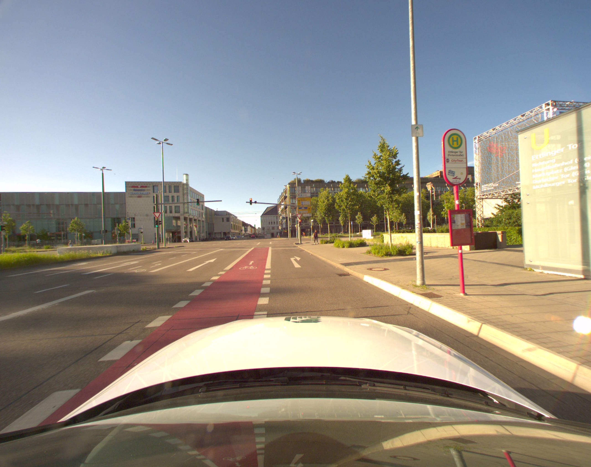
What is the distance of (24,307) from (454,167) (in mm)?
9812

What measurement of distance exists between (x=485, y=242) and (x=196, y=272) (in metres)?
15.0

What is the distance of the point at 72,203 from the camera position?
70.9m

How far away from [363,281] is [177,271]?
792cm

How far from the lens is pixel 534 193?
647cm

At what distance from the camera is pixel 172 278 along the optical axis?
8.11m

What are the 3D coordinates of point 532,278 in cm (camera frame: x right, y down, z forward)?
(597, 118, 566)

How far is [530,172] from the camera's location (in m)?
6.53

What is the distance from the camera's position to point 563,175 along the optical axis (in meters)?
5.80

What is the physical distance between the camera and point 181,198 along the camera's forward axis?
3026 inches

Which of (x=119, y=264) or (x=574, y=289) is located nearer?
(x=574, y=289)

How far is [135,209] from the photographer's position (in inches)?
2914

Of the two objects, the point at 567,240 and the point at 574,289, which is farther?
the point at 567,240

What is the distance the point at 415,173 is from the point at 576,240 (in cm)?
449

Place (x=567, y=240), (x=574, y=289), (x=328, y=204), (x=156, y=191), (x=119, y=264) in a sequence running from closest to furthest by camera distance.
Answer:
(x=574, y=289), (x=567, y=240), (x=119, y=264), (x=328, y=204), (x=156, y=191)

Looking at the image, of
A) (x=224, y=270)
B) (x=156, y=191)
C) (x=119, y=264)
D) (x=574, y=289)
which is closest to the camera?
(x=574, y=289)

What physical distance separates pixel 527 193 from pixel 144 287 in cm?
1196

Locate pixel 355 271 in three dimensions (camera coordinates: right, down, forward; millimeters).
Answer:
(2002, 1396, 7973)

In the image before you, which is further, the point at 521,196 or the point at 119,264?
the point at 119,264

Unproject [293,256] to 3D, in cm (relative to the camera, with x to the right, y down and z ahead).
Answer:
(-42, 161, 1492)

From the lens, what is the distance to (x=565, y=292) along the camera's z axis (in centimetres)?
453

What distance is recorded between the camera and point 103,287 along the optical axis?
6853 millimetres

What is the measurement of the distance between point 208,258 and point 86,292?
8.63m
